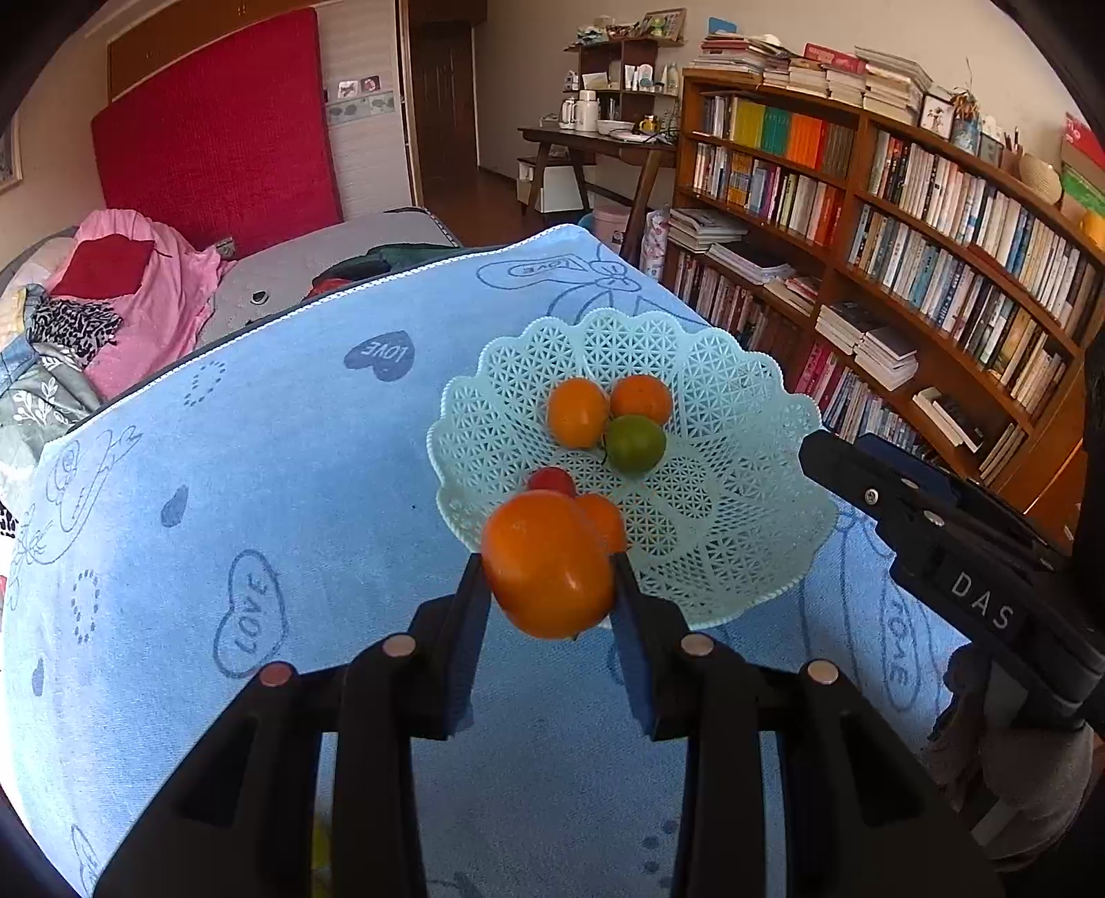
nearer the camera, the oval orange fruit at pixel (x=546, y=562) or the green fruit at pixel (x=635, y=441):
oval orange fruit
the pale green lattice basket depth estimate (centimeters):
22.6
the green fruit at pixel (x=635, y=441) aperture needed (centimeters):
3.4
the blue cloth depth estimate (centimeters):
23.2
